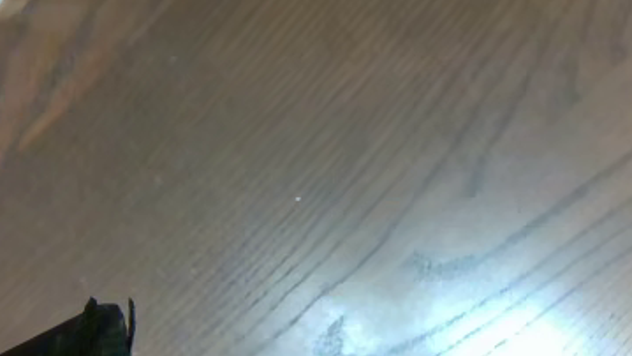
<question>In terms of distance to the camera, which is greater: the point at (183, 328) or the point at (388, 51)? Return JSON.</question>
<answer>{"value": "point at (183, 328)"}</answer>
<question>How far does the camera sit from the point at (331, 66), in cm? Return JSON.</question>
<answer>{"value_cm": 29.3}</answer>
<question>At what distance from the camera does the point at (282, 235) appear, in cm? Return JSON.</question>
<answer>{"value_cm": 31.8}</answer>
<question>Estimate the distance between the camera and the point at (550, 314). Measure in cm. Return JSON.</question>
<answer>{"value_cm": 32.8}</answer>
